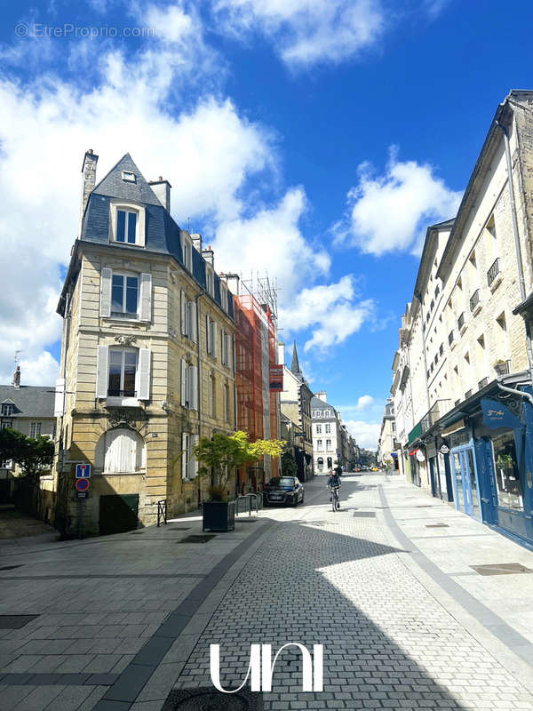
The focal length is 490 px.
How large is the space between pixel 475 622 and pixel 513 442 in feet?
19.6

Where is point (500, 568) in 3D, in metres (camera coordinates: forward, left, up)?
(8.85, -4.23, -3.84)

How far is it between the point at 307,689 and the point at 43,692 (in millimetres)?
2399

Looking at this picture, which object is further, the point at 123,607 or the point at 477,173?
the point at 477,173

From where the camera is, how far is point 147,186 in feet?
69.5

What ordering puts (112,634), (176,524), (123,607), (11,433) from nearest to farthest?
(112,634)
(123,607)
(176,524)
(11,433)

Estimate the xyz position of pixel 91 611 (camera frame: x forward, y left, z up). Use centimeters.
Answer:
(705, 252, -367)

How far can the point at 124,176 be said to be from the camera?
67.9 ft

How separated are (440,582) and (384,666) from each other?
144 inches

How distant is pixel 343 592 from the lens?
25.0ft

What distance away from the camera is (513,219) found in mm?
11141

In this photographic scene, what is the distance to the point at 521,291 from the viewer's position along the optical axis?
1064 centimetres

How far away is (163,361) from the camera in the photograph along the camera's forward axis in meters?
19.2

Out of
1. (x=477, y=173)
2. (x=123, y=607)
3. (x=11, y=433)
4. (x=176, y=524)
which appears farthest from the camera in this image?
(x=11, y=433)

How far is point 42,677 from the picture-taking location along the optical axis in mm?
4777

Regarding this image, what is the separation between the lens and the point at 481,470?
548 inches

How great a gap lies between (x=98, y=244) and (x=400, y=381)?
36.0m

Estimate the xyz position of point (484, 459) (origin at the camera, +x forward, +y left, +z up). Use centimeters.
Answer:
(1370, -609, -292)

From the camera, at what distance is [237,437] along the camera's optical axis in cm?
1728

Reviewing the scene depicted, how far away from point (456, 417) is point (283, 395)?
40.9 m

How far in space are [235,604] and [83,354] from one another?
42.9 feet

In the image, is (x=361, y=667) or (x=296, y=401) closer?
(x=361, y=667)

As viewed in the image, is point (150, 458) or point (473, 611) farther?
point (150, 458)
